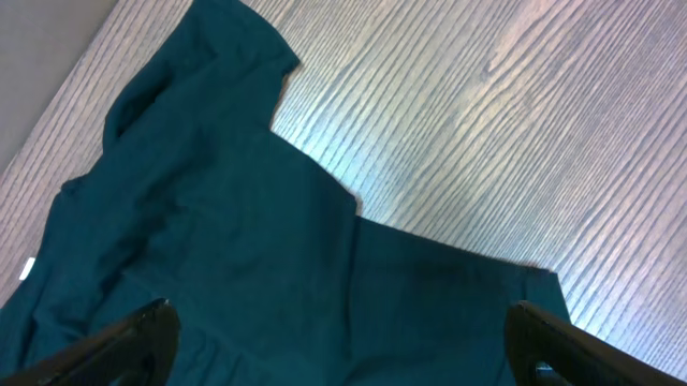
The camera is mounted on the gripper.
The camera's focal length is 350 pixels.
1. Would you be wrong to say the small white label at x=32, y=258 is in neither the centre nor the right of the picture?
no
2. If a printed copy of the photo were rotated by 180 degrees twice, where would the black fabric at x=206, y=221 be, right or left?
left
